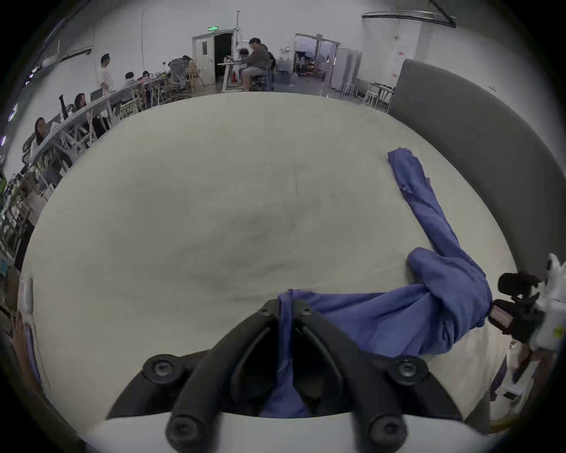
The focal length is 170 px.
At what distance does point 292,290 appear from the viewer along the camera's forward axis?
179mm

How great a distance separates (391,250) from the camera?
216mm

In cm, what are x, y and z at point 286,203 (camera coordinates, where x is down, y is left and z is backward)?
(-3.6, -0.5, -25.4)

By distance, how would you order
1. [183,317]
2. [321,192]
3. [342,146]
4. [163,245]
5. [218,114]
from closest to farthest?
[183,317] < [163,245] < [321,192] < [342,146] < [218,114]

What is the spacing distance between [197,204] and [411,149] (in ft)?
2.500

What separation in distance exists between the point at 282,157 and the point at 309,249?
0.216 meters

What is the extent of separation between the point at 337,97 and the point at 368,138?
16.346 ft

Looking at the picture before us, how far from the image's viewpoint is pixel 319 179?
0.297 metres

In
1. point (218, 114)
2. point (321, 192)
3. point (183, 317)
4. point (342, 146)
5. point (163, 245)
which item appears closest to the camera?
point (183, 317)

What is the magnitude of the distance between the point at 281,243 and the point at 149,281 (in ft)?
0.597

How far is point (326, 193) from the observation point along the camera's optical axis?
27.6 cm

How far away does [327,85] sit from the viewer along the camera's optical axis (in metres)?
4.999

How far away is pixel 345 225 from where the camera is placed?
23.9 cm

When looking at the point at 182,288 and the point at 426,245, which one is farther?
the point at 426,245

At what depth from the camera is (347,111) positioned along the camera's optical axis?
0.672 m

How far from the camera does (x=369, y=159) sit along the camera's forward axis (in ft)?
1.221

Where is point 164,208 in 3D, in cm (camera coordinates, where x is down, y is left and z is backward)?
(-3.1, 19.4, -23.0)

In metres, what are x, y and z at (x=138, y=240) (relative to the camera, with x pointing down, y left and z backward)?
(0.020, 0.219, -0.191)

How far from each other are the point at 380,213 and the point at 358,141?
30.0 cm

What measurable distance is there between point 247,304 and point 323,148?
372 millimetres

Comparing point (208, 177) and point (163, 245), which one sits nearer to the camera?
point (163, 245)

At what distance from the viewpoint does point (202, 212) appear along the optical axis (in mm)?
232

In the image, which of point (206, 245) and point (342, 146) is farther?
point (342, 146)
